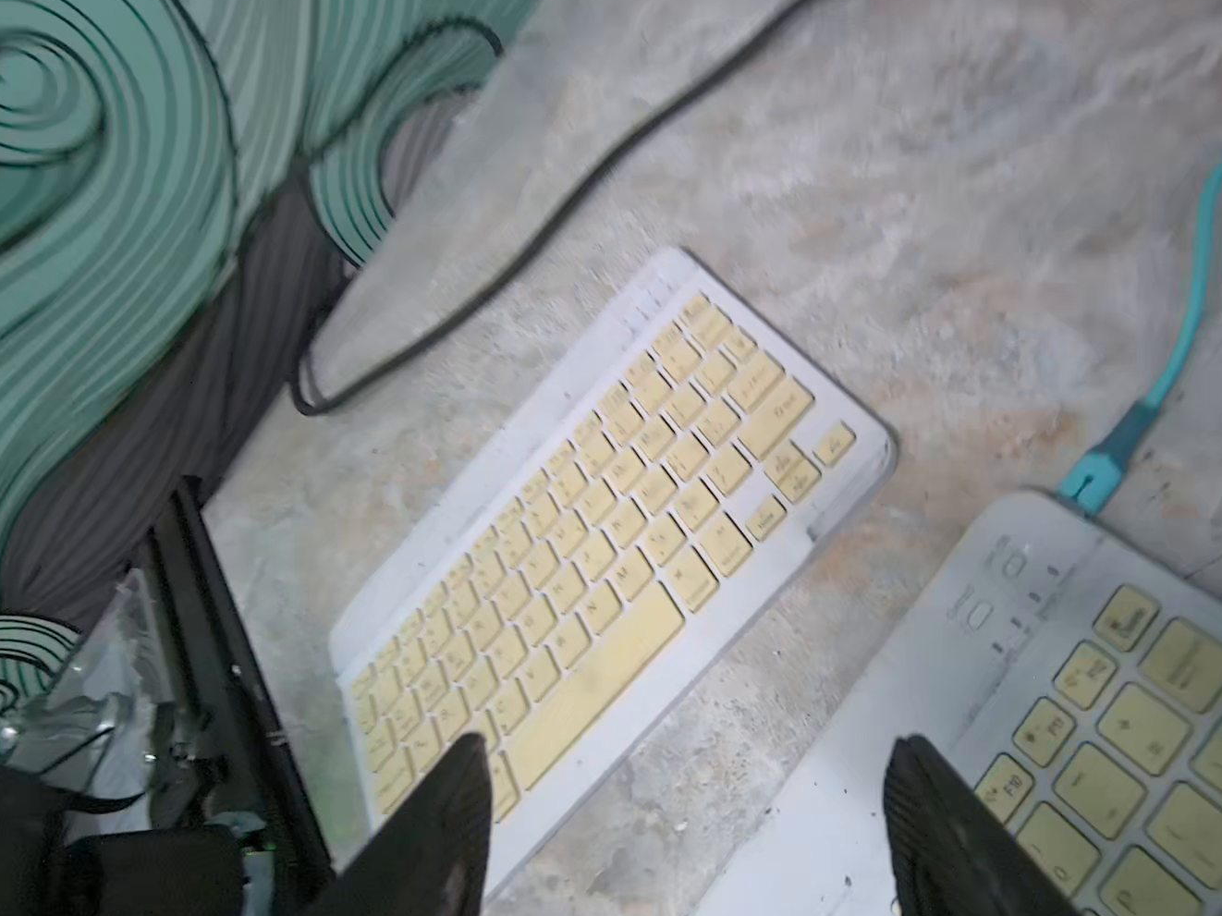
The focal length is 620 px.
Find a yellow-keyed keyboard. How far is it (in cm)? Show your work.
Position in the image: (647, 528)
Endpoints: (371, 797), (789, 347)
Span in the image = √((789 - 371)² + (797 - 347)²) = 614 px
Real span ≈ 23.9 cm
Depth = focal length · real span / span in the image = 620 · 23.9 / 614 = 24.1 cm
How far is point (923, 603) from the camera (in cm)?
18.0
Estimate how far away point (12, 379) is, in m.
0.383
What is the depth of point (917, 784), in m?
0.084
